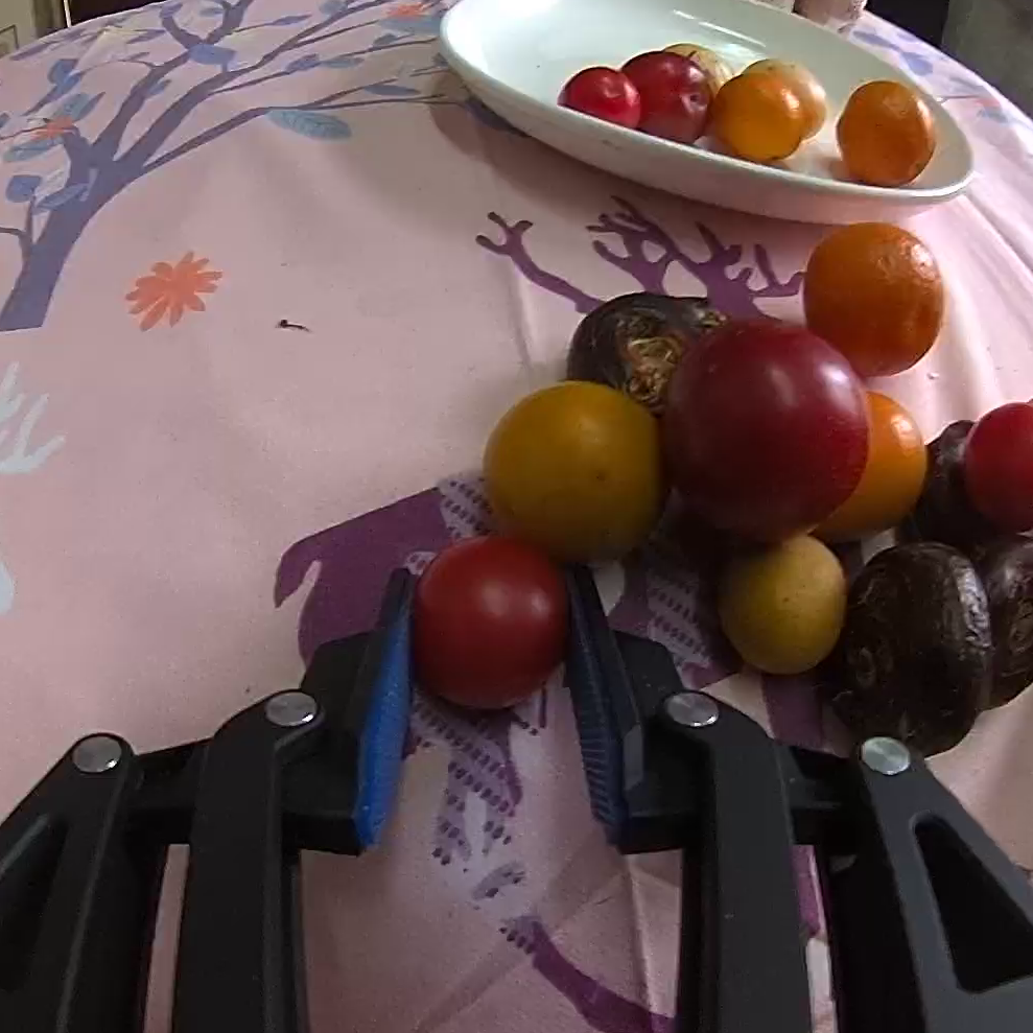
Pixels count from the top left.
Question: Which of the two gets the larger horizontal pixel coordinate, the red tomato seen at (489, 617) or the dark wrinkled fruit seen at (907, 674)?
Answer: The dark wrinkled fruit.

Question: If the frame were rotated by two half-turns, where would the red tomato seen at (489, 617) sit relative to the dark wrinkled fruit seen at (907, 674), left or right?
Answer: Left.

